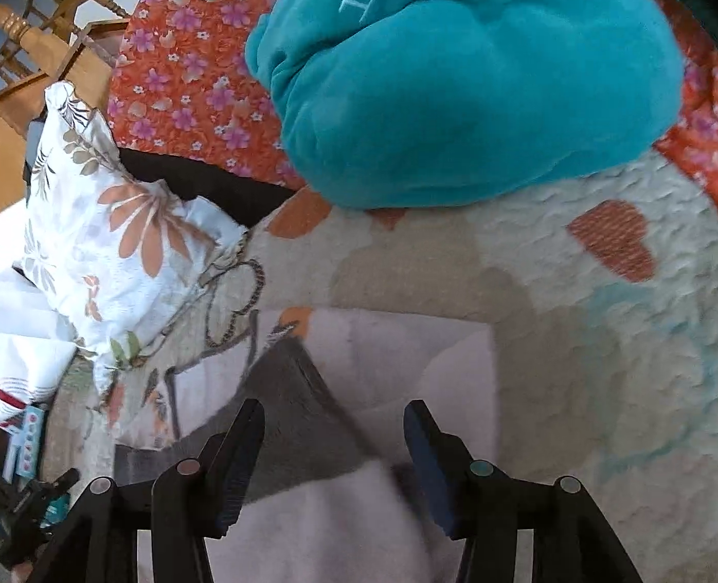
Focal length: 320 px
What's the range from the camera to the spot at column 351, row 427?
a. 5.9 inches
b. 12.0 inches
c. 24.1 inches
d. 48.6 inches
Answer:
a. 5.9 inches
From where this photo was taken, how far away is the spot at column 429, row 397?
a. 1.5 inches
b. 12.1 inches
c. 3.0 inches
d. 6.0 inches
Answer:
d. 6.0 inches
From where this photo was taken, how far away is the spot at column 101, row 231?
a. 12.0 inches
b. 7.0 inches
c. 4.1 inches
d. 20.4 inches
Answer:
a. 12.0 inches
Taking depth into account, what's the distance between the spot at column 433, row 325 and the spot at column 221, row 64?
a. 14.0 inches
b. 102.0 inches
c. 52.6 inches
d. 27.1 inches
Answer:
a. 14.0 inches
